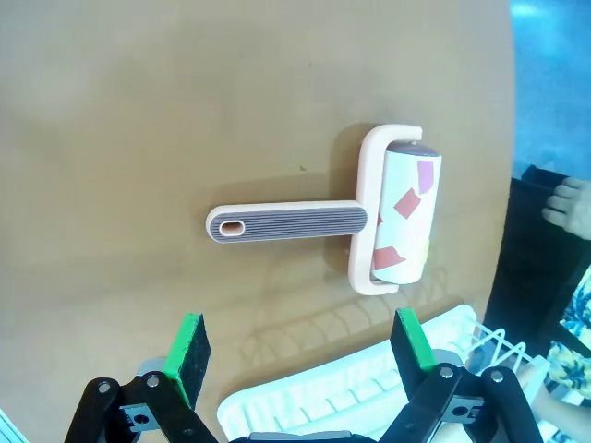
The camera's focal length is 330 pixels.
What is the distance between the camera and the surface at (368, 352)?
31.6 cm
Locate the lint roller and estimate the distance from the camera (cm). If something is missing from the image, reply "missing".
(369, 217), 24.0 cm
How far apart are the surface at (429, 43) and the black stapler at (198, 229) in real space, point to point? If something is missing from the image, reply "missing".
missing
